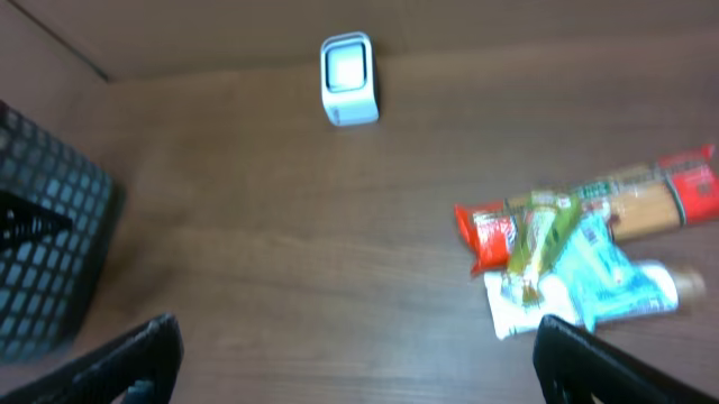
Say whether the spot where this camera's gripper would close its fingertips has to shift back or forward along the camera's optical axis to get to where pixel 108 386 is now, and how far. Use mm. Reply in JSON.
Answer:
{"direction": "back", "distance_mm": 27}

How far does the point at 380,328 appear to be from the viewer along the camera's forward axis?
49.2 cm

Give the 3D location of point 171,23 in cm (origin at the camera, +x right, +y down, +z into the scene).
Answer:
(-38.6, -37.2, 75.5)

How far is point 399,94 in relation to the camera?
645 millimetres

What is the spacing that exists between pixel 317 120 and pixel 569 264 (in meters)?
0.468

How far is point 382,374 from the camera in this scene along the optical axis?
468 millimetres

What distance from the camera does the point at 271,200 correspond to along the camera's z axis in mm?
634

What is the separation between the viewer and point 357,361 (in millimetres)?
483

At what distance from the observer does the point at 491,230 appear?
460 millimetres

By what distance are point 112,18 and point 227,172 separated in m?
0.449

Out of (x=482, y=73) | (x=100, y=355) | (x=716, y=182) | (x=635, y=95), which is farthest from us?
(x=482, y=73)

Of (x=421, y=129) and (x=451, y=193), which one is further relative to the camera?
(x=421, y=129)

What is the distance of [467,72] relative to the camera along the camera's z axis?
621 millimetres

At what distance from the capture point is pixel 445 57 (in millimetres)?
648

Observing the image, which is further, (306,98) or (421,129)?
(306,98)

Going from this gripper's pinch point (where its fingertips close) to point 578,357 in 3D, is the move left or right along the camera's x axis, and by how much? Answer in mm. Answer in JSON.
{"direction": "right", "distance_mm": 47}

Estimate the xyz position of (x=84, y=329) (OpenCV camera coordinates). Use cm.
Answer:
(-48.4, 23.0, 64.4)

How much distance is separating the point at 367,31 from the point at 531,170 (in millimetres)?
382

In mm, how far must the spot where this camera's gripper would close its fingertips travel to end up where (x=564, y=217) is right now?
378

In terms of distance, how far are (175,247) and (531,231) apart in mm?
580

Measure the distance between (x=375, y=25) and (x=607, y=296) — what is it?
21.55 inches

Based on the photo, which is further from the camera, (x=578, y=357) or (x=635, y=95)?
(x=635, y=95)

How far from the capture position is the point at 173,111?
81.7 centimetres

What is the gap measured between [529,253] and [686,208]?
7.67 inches

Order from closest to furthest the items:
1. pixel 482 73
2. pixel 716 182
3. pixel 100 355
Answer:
pixel 100 355 < pixel 716 182 < pixel 482 73

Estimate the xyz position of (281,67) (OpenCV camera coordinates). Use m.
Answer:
(-0.158, -0.281, 0.769)

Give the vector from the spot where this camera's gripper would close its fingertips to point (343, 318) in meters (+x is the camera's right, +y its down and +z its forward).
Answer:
(-0.018, 0.131, 0.418)
